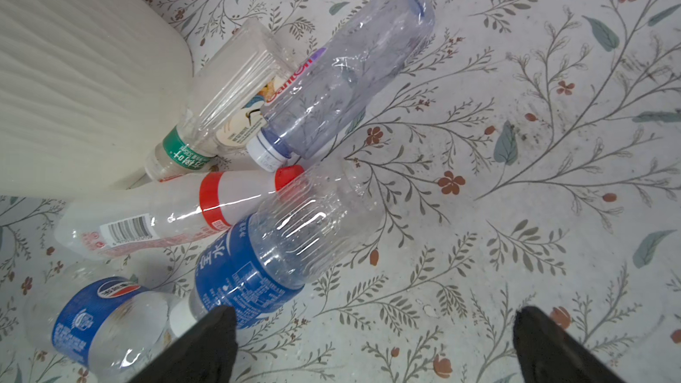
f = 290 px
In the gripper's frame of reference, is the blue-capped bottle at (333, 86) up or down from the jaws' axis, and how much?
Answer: up: 33 mm
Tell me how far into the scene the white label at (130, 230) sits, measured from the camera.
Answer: about 230 mm
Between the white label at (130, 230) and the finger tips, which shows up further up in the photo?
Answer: the white label at (130, 230)
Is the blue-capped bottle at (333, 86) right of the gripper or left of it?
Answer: left
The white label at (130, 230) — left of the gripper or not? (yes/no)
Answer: yes
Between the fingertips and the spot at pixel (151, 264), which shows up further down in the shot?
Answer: the fingertips
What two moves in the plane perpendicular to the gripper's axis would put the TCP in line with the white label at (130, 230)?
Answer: left: 194 mm / down: 64 mm
